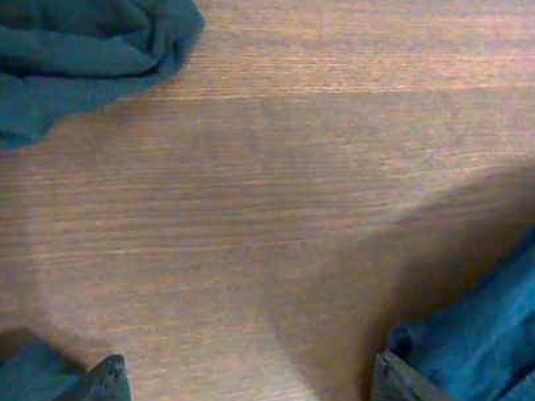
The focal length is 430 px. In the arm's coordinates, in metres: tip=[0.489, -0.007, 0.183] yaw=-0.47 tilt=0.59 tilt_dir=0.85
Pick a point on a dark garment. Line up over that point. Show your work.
Dark garment: pixel (7, 59)
Going straight down, the gripper lands at: (204, 307)
Offset right in the picture ≈ -0.108 m
Offset up in the picture ≈ 0.130 m
Picture right, in the arm's axes = (cos(yaw), sin(yaw)) = (cos(-0.47), sin(-0.47)) = (0.892, -0.453)
Picture up, in the arm's axes = (-sin(yaw), cos(yaw)) = (0.453, 0.892)
Move = offset right · picture right + offset up · picture up = -0.108 · (0.892, -0.453) + 0.130 · (0.453, 0.892) = (-0.037, 0.165) m
New position = tip + move = (0.489, -0.007) + (-0.037, 0.165) = (0.452, 0.158) m
Distance to move = √((-0.037)² + 0.165²) = 0.169 m
Lined up to begin with (within 0.02 m)? 0.169 ≥ 0.02, so no
